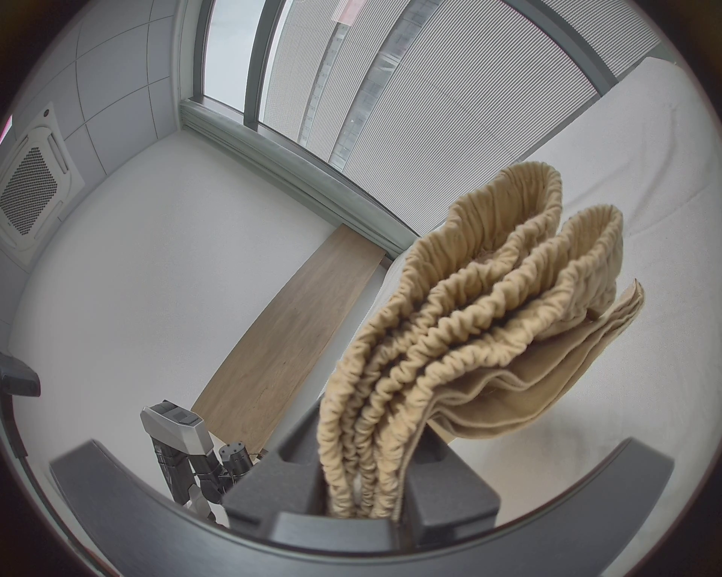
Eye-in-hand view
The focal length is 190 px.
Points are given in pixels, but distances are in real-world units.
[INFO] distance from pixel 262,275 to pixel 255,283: 7 cm
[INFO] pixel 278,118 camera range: 107 cm
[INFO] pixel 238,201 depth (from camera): 118 cm
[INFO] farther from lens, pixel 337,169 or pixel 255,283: pixel 337,169
